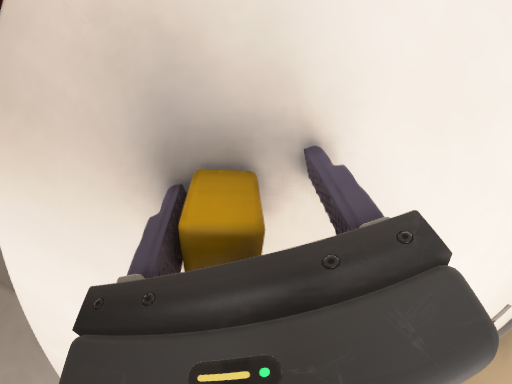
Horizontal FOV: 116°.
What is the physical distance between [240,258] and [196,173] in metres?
0.055

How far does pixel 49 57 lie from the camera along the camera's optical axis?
9.9 cm

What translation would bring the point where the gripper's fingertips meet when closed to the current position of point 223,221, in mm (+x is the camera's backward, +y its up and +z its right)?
(48, -20, -7)

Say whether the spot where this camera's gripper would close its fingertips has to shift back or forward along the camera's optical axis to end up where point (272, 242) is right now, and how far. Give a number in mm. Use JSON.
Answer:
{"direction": "forward", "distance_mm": 29}

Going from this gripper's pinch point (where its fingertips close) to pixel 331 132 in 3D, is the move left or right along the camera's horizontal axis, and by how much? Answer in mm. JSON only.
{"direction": "right", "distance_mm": 50}

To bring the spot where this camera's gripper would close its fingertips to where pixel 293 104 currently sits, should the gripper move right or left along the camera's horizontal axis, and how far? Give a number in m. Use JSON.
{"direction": "right", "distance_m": 0.027}

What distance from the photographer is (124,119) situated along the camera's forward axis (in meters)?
0.126

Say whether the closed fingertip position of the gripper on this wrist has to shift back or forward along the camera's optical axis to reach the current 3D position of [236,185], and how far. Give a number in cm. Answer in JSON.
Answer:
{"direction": "back", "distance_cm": 2.3}

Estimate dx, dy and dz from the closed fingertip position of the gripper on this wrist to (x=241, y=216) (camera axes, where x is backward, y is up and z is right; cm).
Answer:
(4.4, -1.8, 0.0)

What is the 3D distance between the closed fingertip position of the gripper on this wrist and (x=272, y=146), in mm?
26

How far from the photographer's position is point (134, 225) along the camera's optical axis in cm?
16.6

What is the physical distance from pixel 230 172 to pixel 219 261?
0.172 feet

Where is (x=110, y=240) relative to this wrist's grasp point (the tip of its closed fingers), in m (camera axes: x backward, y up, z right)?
(-0.020, -0.045, -0.107)

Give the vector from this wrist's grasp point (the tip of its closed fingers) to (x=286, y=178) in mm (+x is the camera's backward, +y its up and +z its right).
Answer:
(-2, 1, 25)

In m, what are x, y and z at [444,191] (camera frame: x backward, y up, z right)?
(-0.170, 0.000, 0.157)

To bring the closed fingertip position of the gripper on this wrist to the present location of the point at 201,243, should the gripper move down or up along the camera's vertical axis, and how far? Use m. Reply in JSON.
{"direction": "down", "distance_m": 0.030}

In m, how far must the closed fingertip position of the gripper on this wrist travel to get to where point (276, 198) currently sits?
0.024

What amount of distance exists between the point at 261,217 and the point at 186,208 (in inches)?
1.33

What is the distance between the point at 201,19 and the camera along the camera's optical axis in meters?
0.103

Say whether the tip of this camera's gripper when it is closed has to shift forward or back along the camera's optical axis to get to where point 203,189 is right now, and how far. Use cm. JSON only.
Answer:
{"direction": "back", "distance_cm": 2.9}
